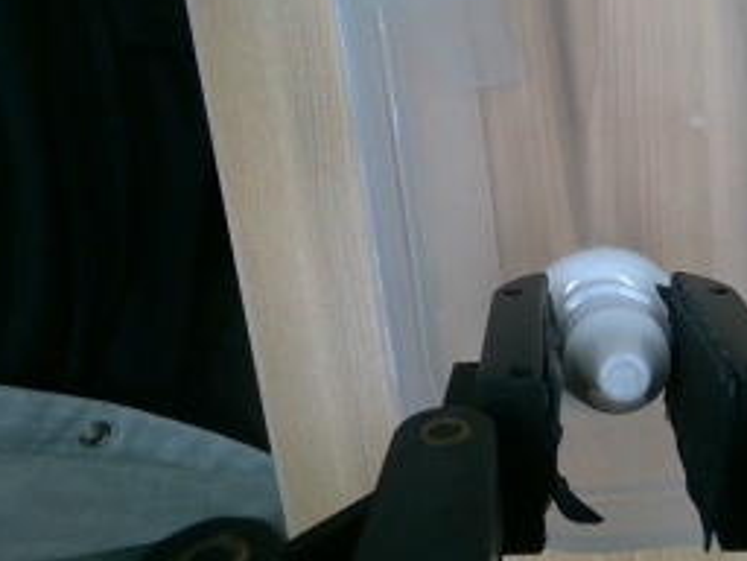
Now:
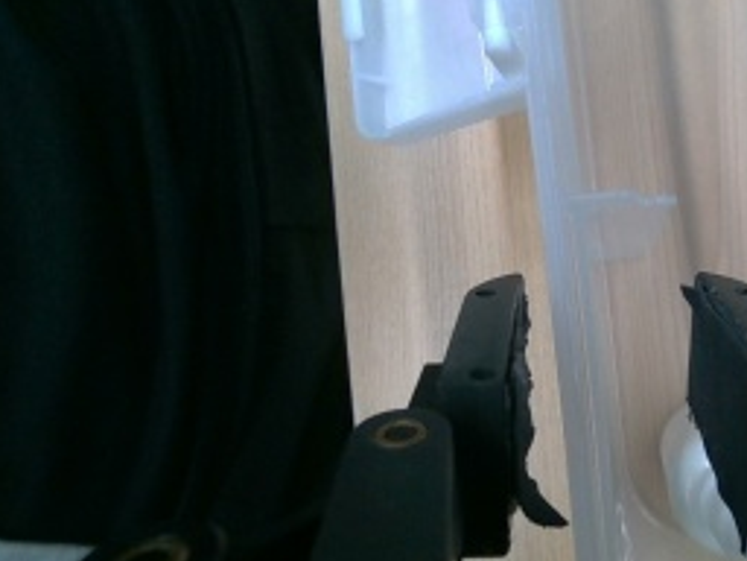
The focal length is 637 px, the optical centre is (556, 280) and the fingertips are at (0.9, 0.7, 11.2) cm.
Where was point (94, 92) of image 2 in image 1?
out of view
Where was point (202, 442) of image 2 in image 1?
[84, 278]
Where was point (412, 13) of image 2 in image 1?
out of view
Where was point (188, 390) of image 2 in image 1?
[57, 224]
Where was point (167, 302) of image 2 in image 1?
[16, 130]
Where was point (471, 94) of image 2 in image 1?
out of view
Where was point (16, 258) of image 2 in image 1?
out of view
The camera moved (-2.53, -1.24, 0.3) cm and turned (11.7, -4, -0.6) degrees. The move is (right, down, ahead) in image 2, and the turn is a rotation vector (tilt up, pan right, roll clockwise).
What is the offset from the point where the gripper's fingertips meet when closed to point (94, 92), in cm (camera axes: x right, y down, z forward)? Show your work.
Match in image 1: out of view, so can't triangulate
Depth by eye ≈ 20.5 cm
Right of the camera = (x - centre x) * depth / focal length = (94 - 556) * 20.5 / 637 = -14.9 cm
Down from the camera = (y - centre y) * depth / focal length = (92 - 280) * 20.5 / 637 = -6.1 cm
Offset = (right, down, depth) - fingertips = (-14.9, -6.1, 20.5) - (0.9, 0.7, 11.2) = (-15.8, -6.8, 9.3) cm
Between the fingers? no
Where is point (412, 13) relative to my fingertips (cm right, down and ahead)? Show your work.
Match in image 1: out of view, so can't triangulate
Depth by eye ≈ 14.5 cm
Right of the camera = (x - centre x) * depth / focal length = (412 - 556) * 14.5 / 637 = -3.3 cm
Down from the camera = (y - centre y) * depth / focal length = (13 - 280) * 14.5 / 637 = -6.1 cm
Offset = (right, down, depth) - fingertips = (-3.3, -6.1, 14.5) - (0.9, 0.7, 11.2) = (-4.2, -6.8, 3.3) cm
Between the fingers? no
